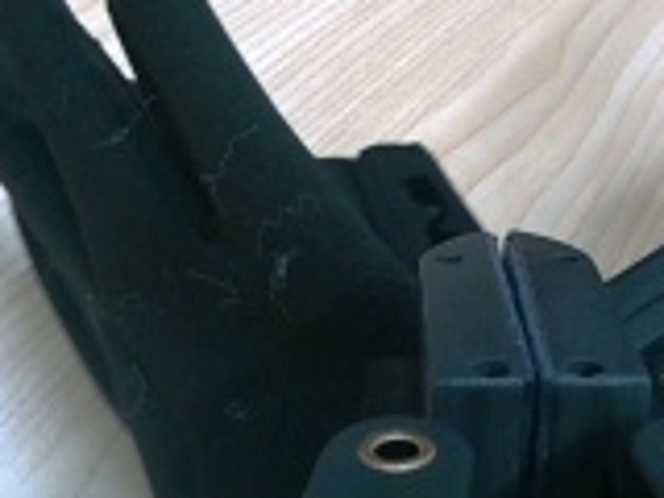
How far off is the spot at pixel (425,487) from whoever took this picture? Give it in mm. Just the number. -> 70
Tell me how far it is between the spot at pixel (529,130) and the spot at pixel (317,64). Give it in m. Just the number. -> 0.068
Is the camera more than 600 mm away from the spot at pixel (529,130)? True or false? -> false
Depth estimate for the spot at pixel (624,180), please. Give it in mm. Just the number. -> 280
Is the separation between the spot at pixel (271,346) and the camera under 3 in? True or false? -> false
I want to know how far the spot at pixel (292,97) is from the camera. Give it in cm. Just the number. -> 26.3
